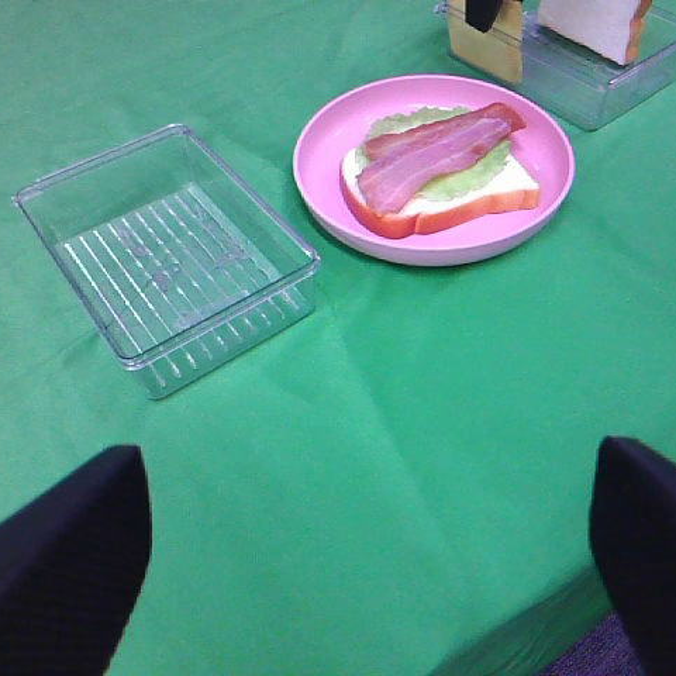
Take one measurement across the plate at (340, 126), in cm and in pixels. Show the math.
Actual size ≈ 20.7 cm
Edge pixels: (295, 170), (573, 170)
Size in pixels = 573 - 295 = 278 px
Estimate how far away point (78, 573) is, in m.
0.093
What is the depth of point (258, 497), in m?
0.382
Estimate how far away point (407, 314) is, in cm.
46.4
